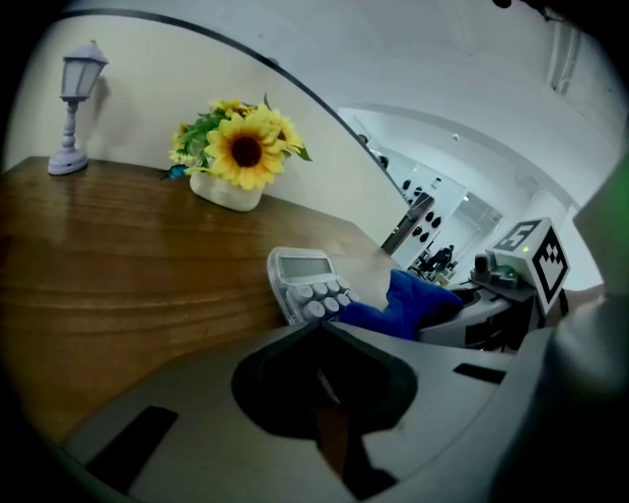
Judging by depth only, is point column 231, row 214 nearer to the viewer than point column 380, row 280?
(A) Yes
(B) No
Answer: (A) Yes
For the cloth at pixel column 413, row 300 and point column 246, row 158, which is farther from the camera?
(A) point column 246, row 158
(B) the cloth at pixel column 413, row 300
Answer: (A) point column 246, row 158
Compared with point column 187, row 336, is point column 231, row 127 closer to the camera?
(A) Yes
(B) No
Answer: (B) No
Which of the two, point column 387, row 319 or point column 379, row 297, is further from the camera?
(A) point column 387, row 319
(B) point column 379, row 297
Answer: (B) point column 379, row 297
